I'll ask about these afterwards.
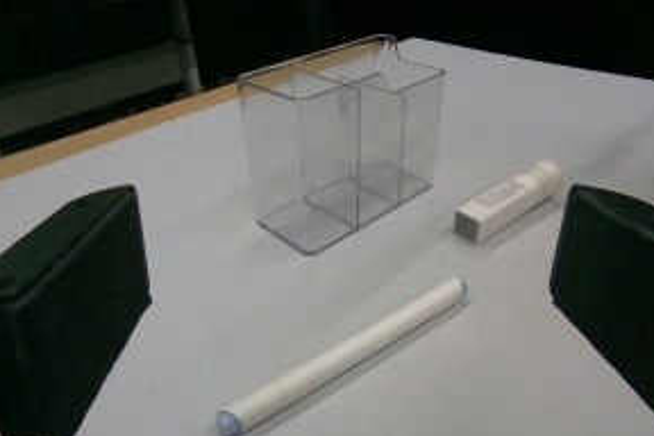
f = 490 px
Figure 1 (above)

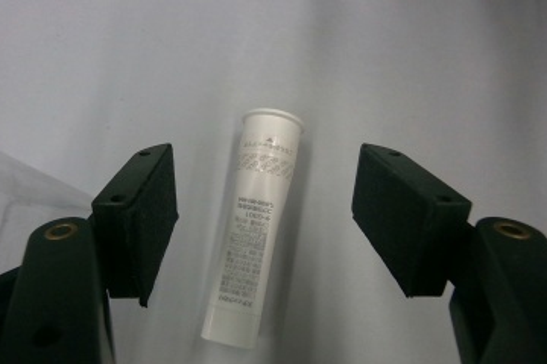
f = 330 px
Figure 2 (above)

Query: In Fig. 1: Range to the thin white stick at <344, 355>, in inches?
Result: Roughly 9.1 in
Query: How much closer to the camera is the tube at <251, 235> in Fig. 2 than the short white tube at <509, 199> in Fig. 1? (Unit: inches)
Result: 7.7 in
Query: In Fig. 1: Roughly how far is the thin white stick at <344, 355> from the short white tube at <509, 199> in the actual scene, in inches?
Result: Roughly 6.3 in
